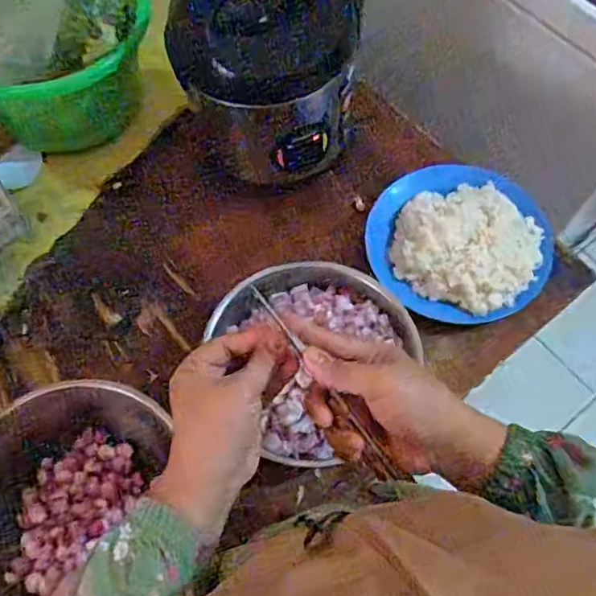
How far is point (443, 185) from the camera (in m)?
0.642
